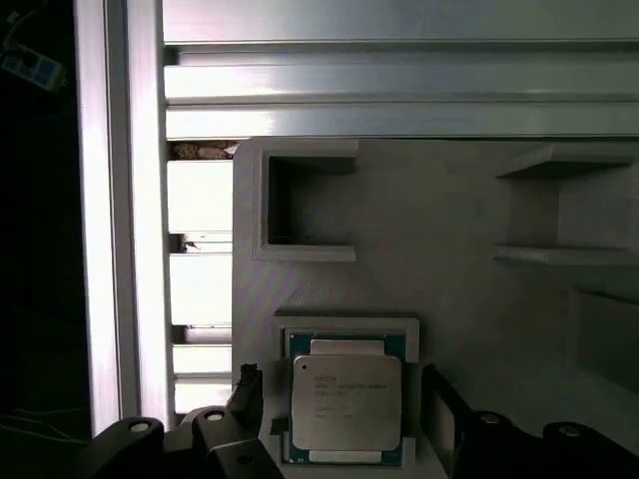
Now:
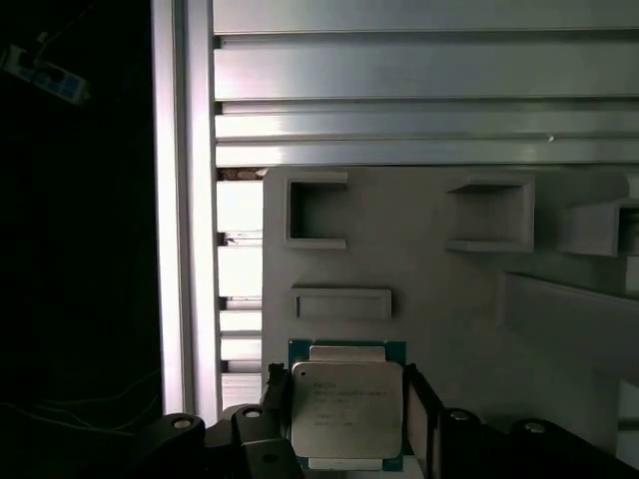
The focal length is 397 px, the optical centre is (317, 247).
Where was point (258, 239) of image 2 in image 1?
[227, 244]
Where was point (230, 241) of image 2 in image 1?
[189, 246]
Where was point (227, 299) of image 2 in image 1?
[185, 328]
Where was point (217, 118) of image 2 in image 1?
[167, 69]
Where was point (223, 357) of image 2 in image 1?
[177, 409]
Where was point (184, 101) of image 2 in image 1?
[121, 45]
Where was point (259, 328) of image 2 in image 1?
[227, 370]
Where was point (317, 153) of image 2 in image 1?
[310, 120]
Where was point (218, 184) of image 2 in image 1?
[169, 165]
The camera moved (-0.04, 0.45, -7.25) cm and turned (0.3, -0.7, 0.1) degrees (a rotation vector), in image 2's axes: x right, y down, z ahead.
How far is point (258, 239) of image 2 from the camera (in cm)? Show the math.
Match in image 1: (227, 244)
Lens distortion: small
With the camera's turn undone = (227, 244) rotated by (-0.3, 0.7, -0.1) degrees = (232, 246)
Parallax in x = 232 − 258 = -26 px
Pixels from centre = 232 − 317 = -85 px
Depth = (focal length × move right − pixels from centre × move ahead) / parallax = (397 × (-0.04) − (-85) × (-7.25)) / (-26) = (-15.88 − 616.25) / (-26) = -632.13 / (-26) = 24.3 cm
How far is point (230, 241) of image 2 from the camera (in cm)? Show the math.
Match in image 1: (189, 246)
Lens distortion: small
With the camera's turn undone = (189, 246) rotated by (-0.3, 0.7, -0.1) degrees = (194, 248)
Parallax in x = 194 − 230 = -36 px
Pixels from centre = 194 − 317 = -123 px
Depth = (focal length × move right − pixels from centre × move ahead) / parallax = (397 × (-0.04) − (-123) × (-7.25)) / (-36) = (-15.88 − 891.75) / (-36) = -907.63 / (-36) = 25.2 cm
